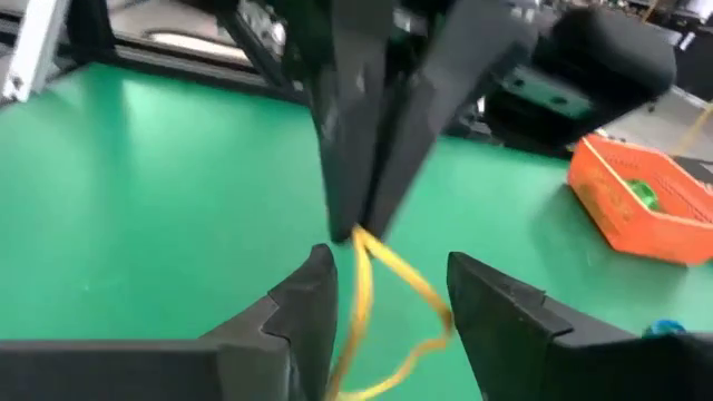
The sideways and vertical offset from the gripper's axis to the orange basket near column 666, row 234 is 10 in to the right and 3 in down.
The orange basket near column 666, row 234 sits 14 in from the gripper's fingertips.
